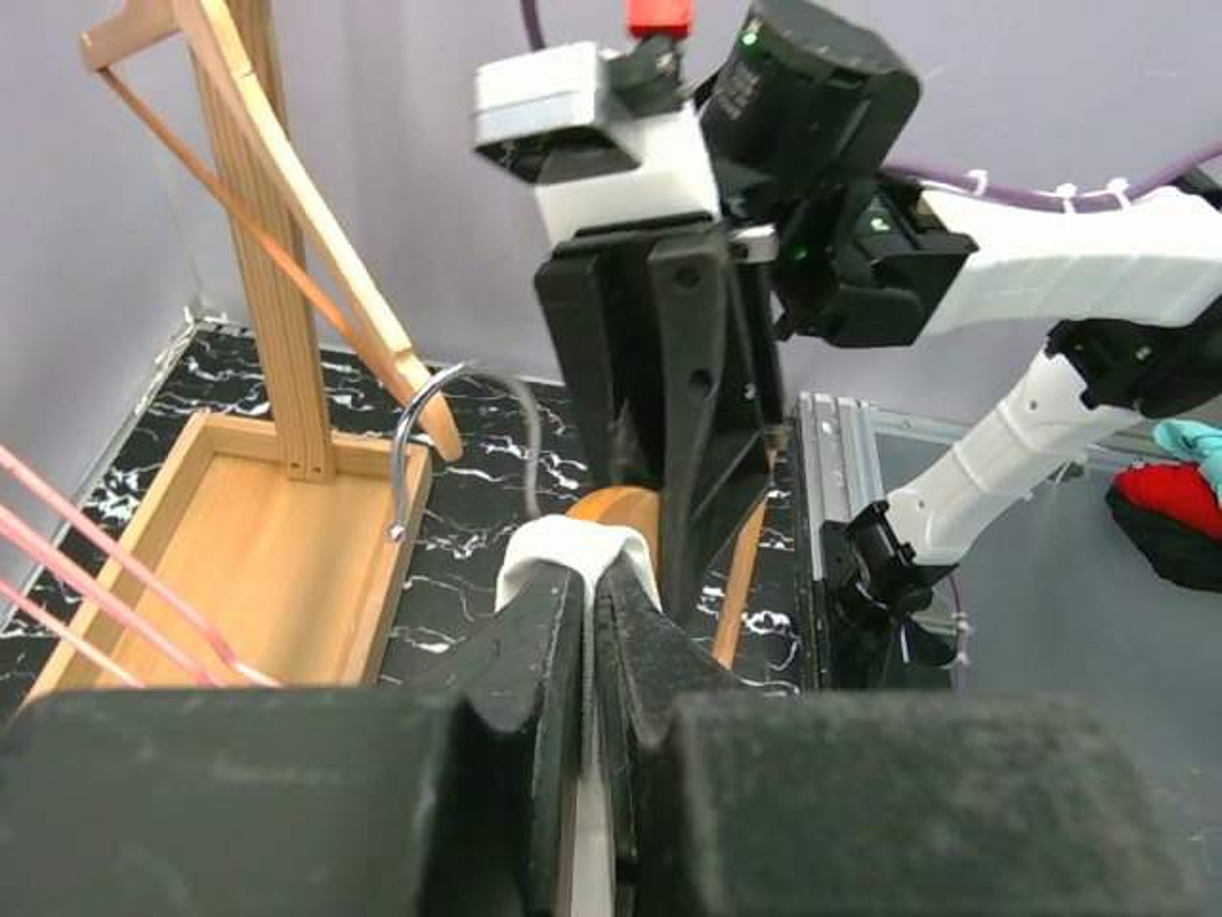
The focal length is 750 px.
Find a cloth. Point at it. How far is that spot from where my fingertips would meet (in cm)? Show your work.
Where the fingertips would meet: at (588, 559), depth ~ 14.9 cm
Cloth: at (1173, 491), depth ~ 79.2 cm
Forward = object depth - fingertip depth = 79.2 - 14.9 = 64.3 cm
Right of the fingertips ~ 61.9 cm
Down from the fingertips ~ 1.2 cm
Total distance = sqrt(forward**2 + right**2 + down**2) = sqrt(64.3**2 + 61.9**2 + 1.2**2) = 89.3 cm
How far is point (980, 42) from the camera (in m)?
0.596
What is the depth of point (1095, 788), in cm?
3.1
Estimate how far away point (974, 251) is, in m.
0.335
